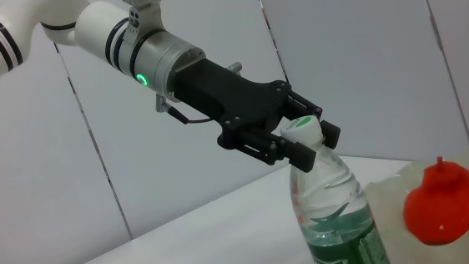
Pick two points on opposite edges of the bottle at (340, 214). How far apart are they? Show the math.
True size ≈ 6.3 cm
Opposite edges: (300, 230), (369, 204)
Size in pixels = √((369 − 300)² + (230 − 204)²) = 74 px
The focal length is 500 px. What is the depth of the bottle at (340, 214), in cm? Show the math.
Depth = focal length × true size / size in pixels = 500 × 6.3 / 74 = 42.6 cm
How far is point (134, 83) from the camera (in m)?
0.956
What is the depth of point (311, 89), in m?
0.993
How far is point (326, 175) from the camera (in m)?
0.417
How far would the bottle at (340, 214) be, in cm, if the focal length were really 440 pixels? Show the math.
Depth = focal length × true size / size in pixels = 440 × 6.3 / 74 = 37.5 cm
